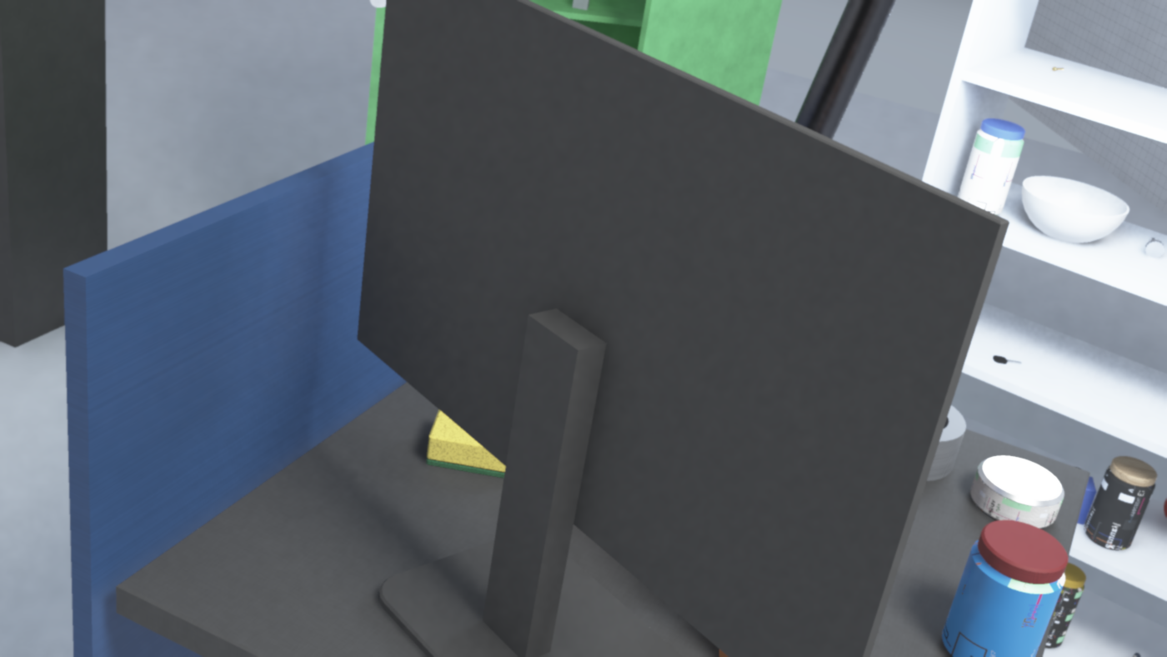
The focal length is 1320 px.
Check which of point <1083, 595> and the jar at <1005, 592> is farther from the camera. Point <1083, 595>.
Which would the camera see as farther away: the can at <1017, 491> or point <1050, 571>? The can at <1017, 491>.
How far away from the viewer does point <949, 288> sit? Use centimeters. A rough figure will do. Approx. 68 cm.
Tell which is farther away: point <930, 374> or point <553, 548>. Point <553, 548>.
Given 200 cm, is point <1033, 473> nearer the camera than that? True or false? True.
